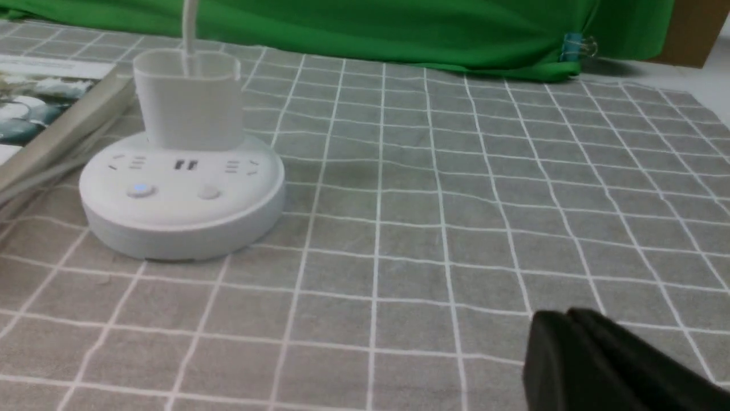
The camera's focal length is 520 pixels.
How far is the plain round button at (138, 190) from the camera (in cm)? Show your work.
True size ≈ 1.7 cm
Opposite edges: (127, 190), (155, 190)
Size in the image = 155 - 127 = 28 px
Distance = focal length * true size / size in the image = 520 * 1.7 / 28 = 31.6 cm
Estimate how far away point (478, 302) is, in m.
0.33
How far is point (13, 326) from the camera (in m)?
0.28
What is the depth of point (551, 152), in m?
0.50
